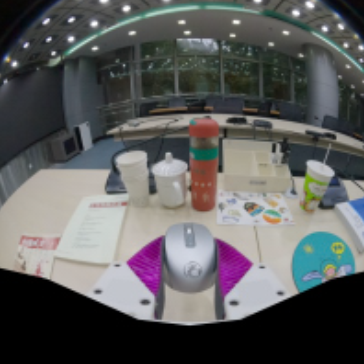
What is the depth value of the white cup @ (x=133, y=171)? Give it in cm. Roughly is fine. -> 38 cm.
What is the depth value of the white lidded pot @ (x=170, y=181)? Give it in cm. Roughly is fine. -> 37 cm.
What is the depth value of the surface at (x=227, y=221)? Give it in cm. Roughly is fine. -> 37 cm.
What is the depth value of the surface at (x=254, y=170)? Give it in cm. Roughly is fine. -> 47 cm.
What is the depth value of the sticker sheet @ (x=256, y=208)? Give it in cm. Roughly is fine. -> 40 cm.
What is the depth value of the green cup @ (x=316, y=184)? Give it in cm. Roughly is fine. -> 29 cm.
